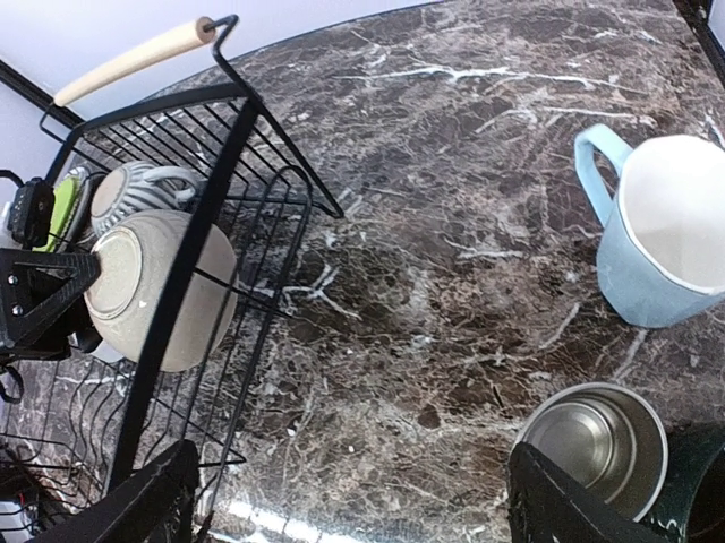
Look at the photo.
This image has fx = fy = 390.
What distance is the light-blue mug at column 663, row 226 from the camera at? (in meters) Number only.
0.196
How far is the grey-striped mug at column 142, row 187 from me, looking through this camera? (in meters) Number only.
0.336
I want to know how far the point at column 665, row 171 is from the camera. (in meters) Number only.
0.146
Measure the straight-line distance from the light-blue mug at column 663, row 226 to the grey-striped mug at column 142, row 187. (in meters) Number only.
0.435
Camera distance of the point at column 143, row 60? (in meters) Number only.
0.210
